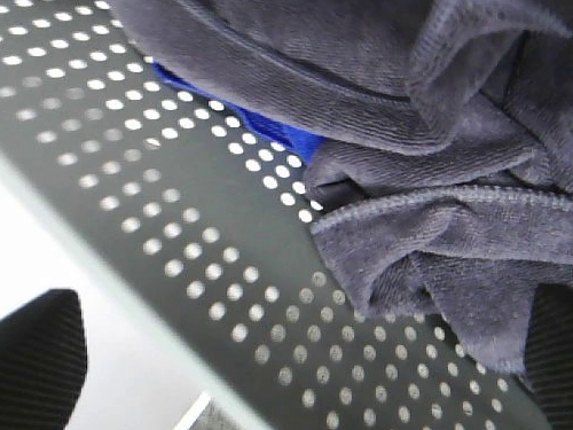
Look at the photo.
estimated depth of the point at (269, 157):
24.2 cm
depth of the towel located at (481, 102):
19.8 cm
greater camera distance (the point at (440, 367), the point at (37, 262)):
the point at (37, 262)
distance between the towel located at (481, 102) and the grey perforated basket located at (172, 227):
11.8 cm
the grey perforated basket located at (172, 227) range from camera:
20.1 cm
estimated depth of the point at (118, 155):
20.6 cm
